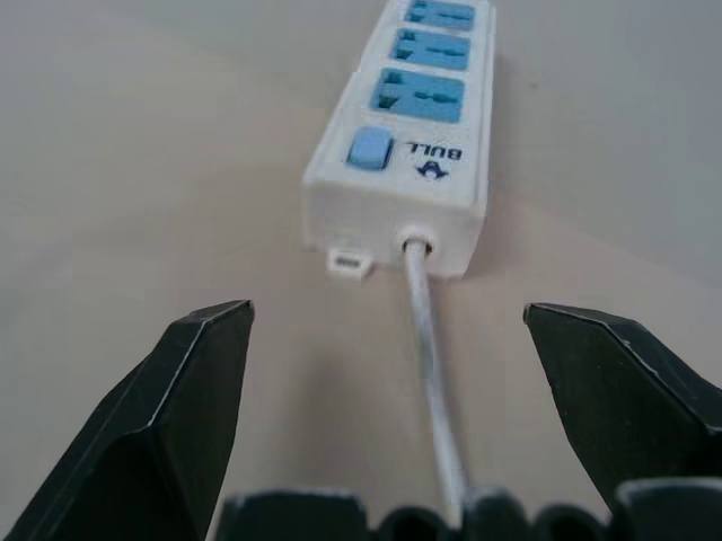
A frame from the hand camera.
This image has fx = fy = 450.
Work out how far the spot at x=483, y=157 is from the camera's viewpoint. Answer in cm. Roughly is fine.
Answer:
16
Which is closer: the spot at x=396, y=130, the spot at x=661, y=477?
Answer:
spot at x=661, y=477
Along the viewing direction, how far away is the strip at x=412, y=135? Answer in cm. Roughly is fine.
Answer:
16
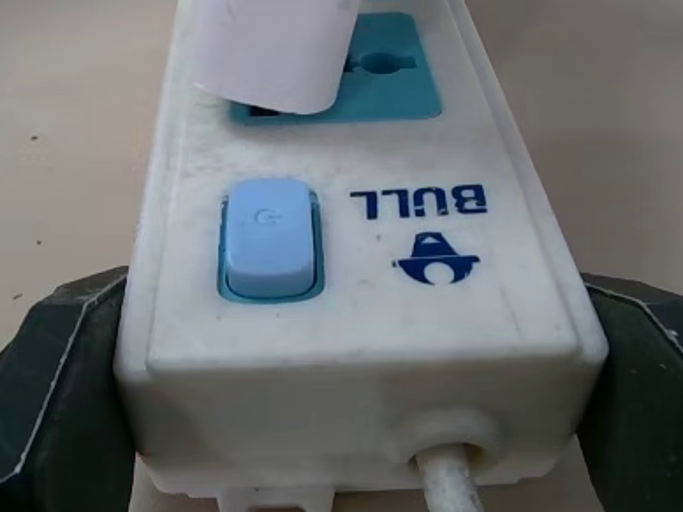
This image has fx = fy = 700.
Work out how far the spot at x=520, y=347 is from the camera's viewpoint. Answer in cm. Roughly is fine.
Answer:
8
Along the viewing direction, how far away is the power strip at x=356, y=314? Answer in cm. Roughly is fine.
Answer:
8
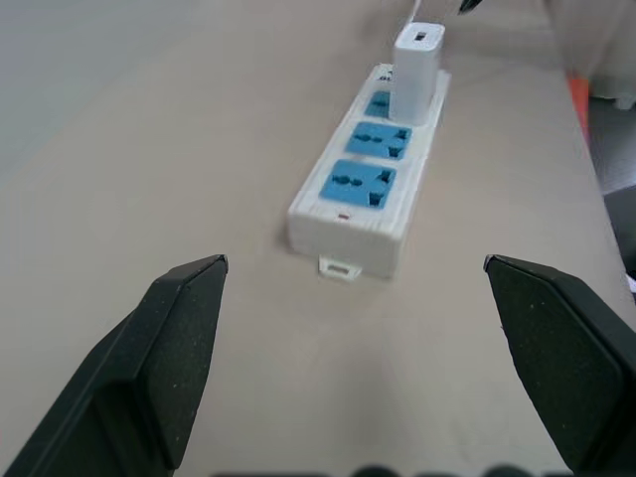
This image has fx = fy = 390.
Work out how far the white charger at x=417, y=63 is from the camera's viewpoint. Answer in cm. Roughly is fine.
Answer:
20
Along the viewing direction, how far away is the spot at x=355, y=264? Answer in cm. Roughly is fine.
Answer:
20
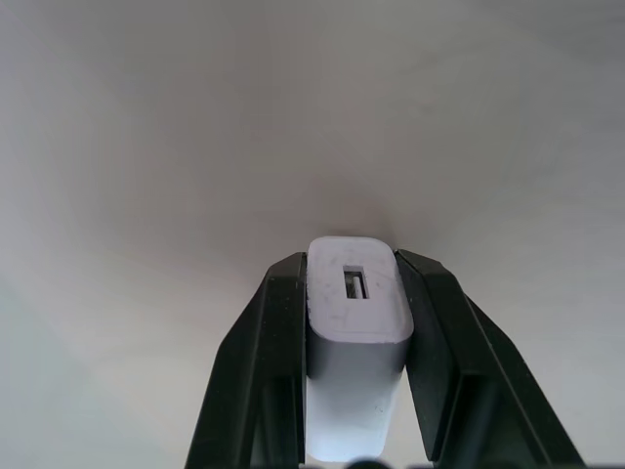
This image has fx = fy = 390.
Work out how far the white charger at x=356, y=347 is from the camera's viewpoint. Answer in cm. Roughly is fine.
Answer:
8
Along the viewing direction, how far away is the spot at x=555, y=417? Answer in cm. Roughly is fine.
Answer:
6
